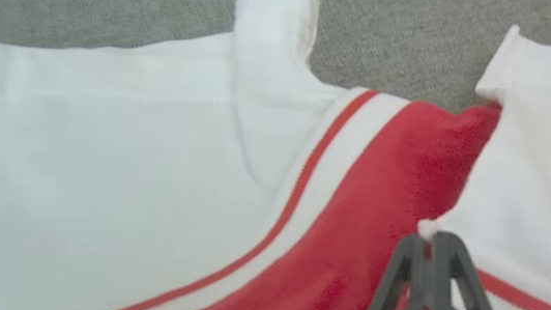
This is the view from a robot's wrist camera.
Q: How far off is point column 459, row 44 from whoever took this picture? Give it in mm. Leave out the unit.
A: 197
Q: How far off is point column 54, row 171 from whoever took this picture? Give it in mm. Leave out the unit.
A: 185
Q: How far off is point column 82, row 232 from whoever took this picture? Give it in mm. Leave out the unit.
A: 175
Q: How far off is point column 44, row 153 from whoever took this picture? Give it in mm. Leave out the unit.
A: 186
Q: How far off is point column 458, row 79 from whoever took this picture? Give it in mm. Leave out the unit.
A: 189
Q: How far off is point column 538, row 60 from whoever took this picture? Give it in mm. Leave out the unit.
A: 165
